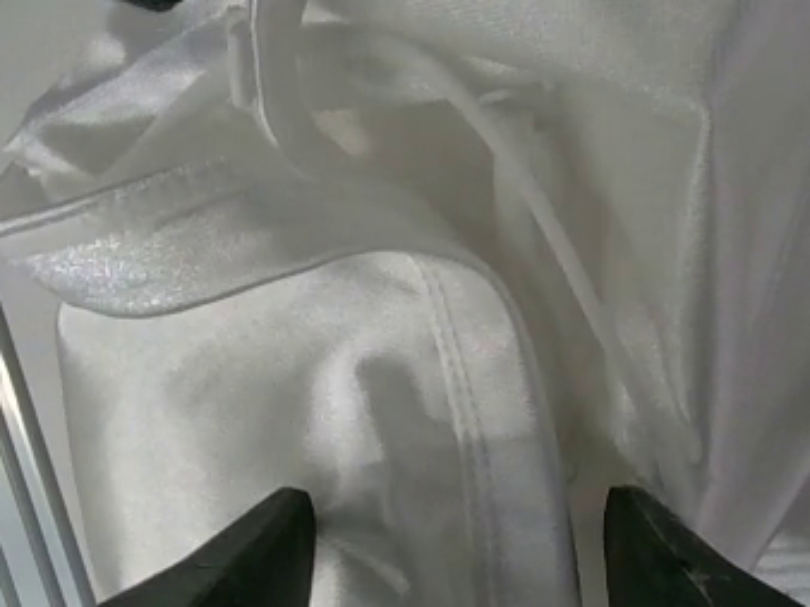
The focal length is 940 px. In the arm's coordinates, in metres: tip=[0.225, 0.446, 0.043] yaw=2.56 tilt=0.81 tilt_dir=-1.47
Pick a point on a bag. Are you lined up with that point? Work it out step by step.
Bag: pixel (530, 173)
Where the gripper would land if lowered vertically: (455, 512)
Error right in the image ~ 0.012 m
Error up in the image ~ 0.053 m
Image right, in the arm's axes = (cos(yaw), sin(yaw)) = (cos(2.56), sin(2.56)) = (-0.836, 0.549)
Image up, in the arm's axes = (-sin(yaw), cos(yaw)) = (-0.549, -0.836)
Move = error right * image right + error up * image up = 0.012 * (-0.836, 0.549) + 0.053 * (-0.549, -0.836) = (-0.039, -0.038) m
Goal = tip + move = (0.225, 0.446) + (-0.039, -0.038) = (0.186, 0.408) m
Distance to move = sqrt((-0.039)**2 + (-0.038)**2) = 0.054 m
Lined up (within 0.02 m)? 0.054 >= 0.02, so no
